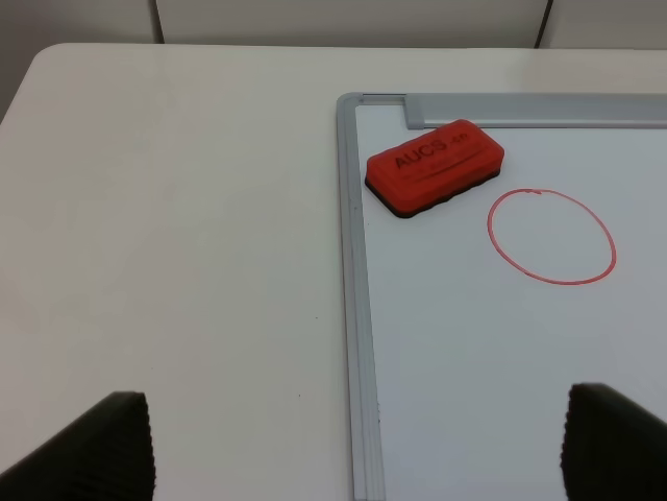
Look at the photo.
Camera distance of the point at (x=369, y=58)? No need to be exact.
Estimated at 64 centimetres.
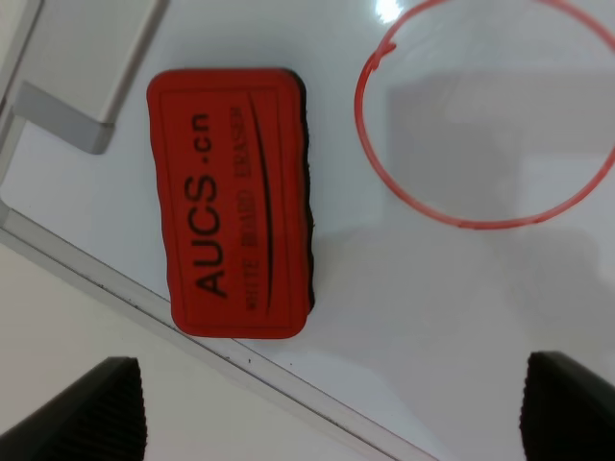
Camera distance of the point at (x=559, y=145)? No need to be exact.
Estimated at 22 centimetres.
